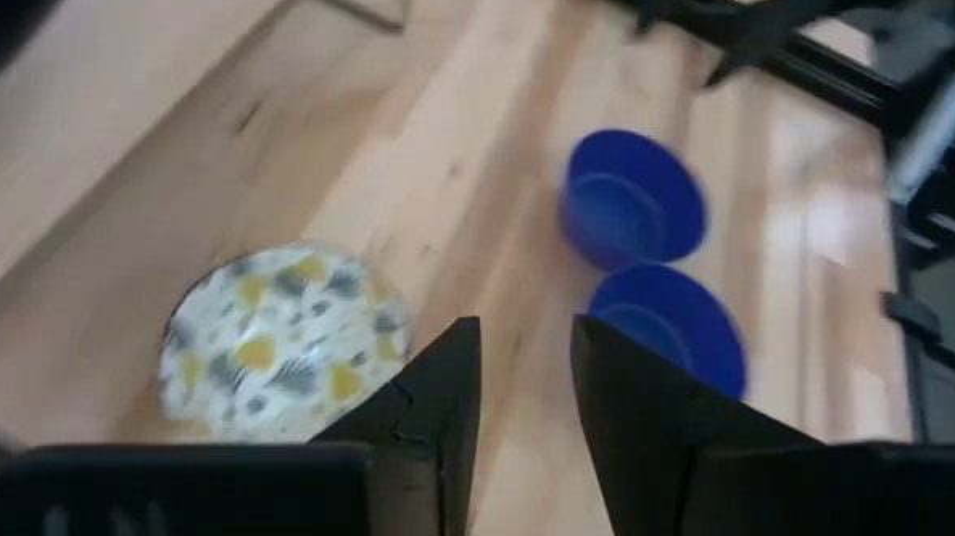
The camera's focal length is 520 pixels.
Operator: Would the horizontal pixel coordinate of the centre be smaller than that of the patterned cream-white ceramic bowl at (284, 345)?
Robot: No.
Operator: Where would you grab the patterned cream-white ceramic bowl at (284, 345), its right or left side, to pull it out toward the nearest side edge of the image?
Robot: Left.
